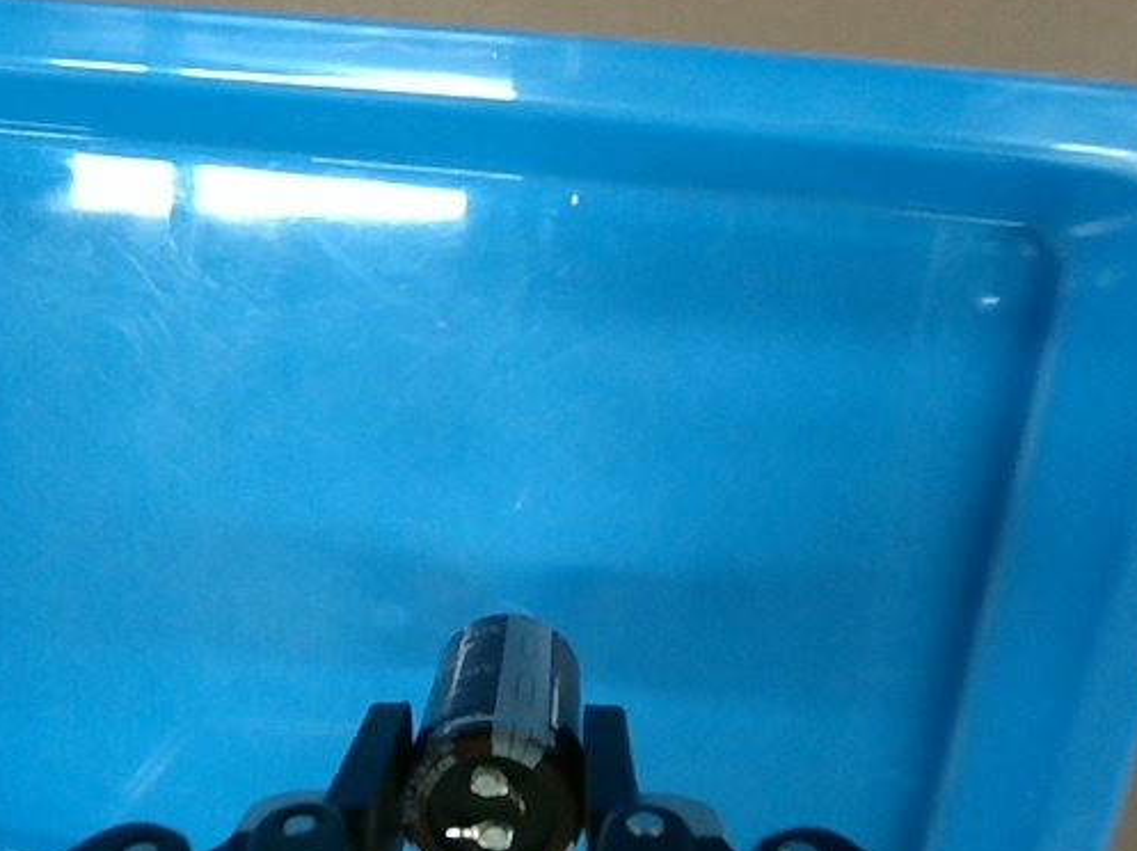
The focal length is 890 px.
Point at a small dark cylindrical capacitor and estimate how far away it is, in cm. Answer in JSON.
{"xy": [493, 799], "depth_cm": 13.9}
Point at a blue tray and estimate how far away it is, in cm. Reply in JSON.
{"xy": [259, 351], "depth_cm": 20.7}
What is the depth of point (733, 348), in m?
0.199
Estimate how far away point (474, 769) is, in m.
0.138
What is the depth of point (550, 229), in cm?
19.5
